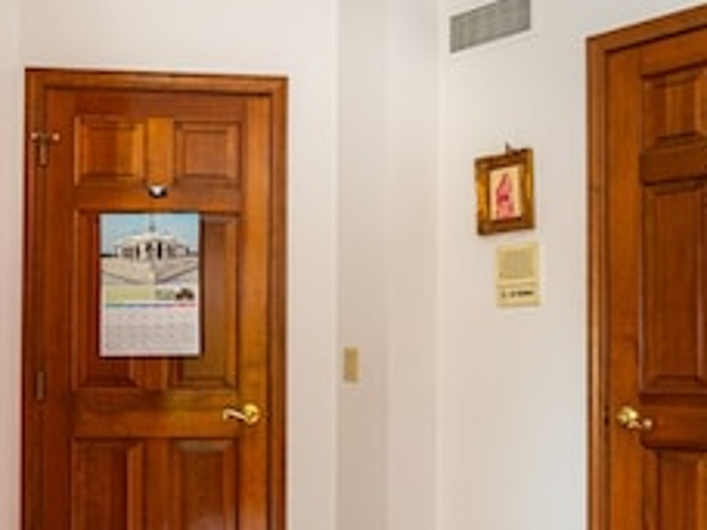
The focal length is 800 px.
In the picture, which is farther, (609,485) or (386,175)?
(386,175)

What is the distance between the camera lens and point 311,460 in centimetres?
291

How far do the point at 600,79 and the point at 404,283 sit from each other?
3.13 feet

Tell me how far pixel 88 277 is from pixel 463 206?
1.39 meters

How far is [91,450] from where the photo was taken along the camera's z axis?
2909mm

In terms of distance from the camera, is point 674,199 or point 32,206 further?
point 32,206

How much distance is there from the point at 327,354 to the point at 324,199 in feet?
1.91

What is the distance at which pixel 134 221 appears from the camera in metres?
3.01

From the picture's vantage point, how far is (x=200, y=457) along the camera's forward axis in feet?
9.60

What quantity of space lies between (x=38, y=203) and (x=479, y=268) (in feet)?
5.22

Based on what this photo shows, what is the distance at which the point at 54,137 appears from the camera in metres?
3.03

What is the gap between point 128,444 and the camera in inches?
115

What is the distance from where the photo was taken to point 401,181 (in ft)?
9.62

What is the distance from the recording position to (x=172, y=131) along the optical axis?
10.1 ft

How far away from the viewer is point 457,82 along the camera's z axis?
3.06 meters

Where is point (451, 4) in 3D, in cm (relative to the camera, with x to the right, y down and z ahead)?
(39, -96, 313)

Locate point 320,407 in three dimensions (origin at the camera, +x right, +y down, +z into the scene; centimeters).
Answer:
(-11, 55, 295)

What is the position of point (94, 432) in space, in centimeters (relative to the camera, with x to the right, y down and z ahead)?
(-92, 62, 290)

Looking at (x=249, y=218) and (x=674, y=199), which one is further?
(x=249, y=218)

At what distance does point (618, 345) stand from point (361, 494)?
1.06 meters

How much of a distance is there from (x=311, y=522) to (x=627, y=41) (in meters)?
1.98
